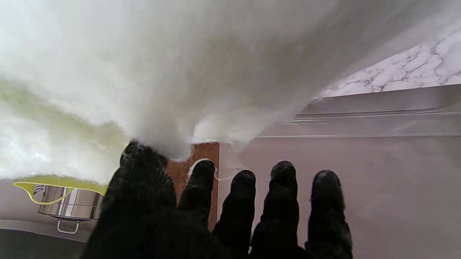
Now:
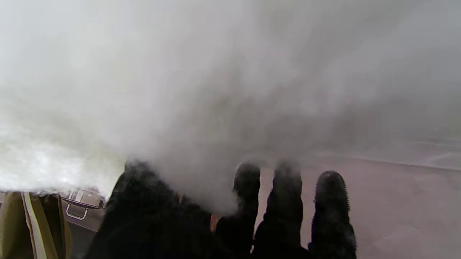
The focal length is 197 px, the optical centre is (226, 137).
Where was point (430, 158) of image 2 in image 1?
[397, 128]
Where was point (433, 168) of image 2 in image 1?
[401, 137]
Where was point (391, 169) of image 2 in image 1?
[364, 143]
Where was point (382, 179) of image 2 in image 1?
[357, 153]
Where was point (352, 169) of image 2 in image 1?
[329, 148]
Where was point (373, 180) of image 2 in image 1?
[349, 155]
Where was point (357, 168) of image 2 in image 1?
[334, 146]
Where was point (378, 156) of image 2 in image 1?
[351, 133]
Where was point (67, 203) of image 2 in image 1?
[57, 219]
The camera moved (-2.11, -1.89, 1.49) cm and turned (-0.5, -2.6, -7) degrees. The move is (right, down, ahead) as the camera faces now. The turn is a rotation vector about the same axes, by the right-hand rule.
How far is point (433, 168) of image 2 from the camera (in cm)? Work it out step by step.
Match in image 1: (401, 137)
Lens distortion: too large to triangulate
Depth by eye ≈ 39.1 cm
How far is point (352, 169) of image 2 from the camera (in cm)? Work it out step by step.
Match in image 1: (329, 148)
Lens distortion: small
Corrected for the turn = (329, 148) rotated by (0.5, 2.6, 7) degrees = (338, 160)
Parallax in x = 338 − 352 = -14 px
Pixels from centre = 338 − 226 = 112 px
Depth = (focal length × move right − pixels from centre × move ahead) ÷ parallax = (197 × (-2.11) − 112 × 1.49) ÷ (-14) = (-415.67 − 166.88) ÷ (-14) = -582.55 ÷ (-14) = 41.6 cm
